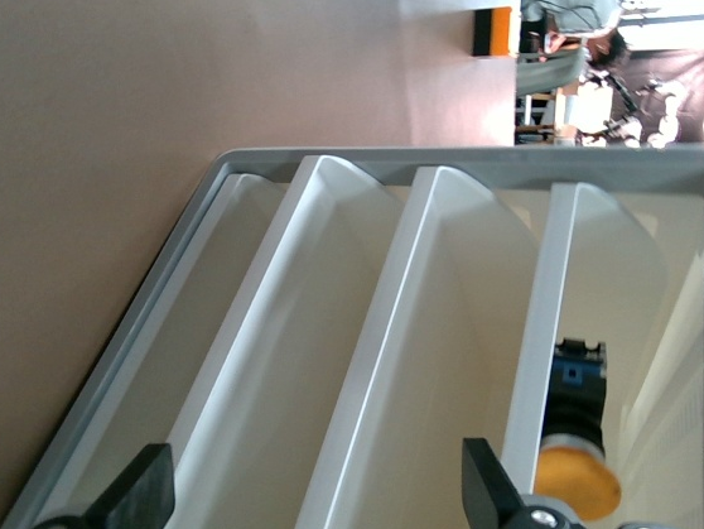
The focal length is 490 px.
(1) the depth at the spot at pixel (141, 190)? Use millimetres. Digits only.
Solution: 277
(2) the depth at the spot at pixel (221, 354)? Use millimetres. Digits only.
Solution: 221
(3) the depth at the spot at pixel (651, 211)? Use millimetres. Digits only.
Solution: 234
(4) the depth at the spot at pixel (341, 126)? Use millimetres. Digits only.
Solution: 475
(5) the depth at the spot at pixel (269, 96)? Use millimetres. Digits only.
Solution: 370
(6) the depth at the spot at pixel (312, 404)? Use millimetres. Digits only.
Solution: 248
